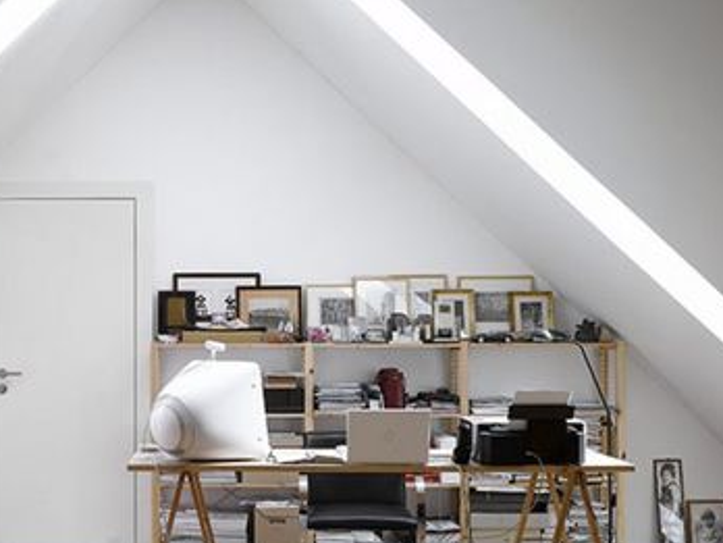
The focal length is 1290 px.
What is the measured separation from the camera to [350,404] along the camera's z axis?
22.7ft

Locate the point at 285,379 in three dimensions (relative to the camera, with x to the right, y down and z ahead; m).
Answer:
(-0.41, 0.58, 6.91)

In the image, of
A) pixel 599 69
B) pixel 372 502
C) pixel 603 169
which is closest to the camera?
pixel 599 69

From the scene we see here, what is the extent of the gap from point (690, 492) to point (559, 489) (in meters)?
1.53

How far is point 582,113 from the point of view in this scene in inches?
174

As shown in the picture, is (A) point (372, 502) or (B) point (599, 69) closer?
(B) point (599, 69)

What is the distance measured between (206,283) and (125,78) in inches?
48.6

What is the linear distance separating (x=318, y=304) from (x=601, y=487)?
181 cm

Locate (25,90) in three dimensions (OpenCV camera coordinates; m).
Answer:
(-1.68, -0.91, 6.32)

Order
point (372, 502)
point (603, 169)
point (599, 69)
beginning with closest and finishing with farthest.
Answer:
point (599, 69), point (603, 169), point (372, 502)

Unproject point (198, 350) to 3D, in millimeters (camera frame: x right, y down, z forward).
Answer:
(-898, 436, 7058)

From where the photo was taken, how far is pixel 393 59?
5721 mm

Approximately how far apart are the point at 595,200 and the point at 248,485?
2606 millimetres

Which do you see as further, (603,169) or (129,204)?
(129,204)

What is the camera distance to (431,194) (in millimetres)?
7249

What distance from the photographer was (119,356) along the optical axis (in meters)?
7.00

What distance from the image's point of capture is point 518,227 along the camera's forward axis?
6.70 meters

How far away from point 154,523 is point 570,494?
8.23ft

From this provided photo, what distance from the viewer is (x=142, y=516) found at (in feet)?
22.8

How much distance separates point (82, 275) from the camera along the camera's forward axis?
6996 mm

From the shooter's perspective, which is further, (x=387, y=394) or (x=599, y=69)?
(x=387, y=394)

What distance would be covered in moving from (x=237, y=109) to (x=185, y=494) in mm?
2139

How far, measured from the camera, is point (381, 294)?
7.17 metres
